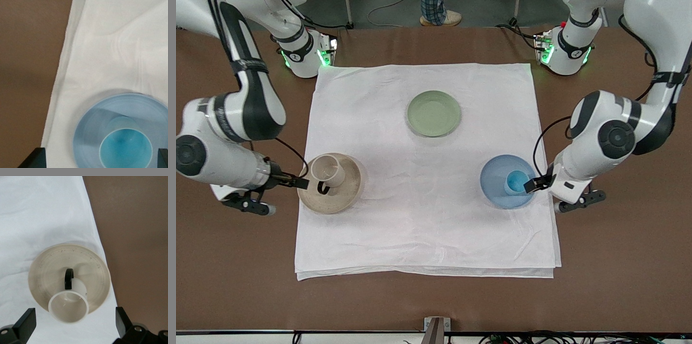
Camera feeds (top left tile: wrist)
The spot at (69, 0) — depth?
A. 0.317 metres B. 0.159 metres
A. 0.317 metres
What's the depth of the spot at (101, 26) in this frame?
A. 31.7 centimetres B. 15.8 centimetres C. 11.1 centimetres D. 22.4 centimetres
A. 31.7 centimetres
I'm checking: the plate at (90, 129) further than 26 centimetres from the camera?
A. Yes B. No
A. Yes
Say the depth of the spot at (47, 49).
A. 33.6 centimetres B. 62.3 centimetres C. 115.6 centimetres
A. 33.6 centimetres
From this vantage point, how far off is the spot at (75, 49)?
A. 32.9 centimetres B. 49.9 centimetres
A. 32.9 centimetres
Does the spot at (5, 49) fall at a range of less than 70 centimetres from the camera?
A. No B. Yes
B. Yes
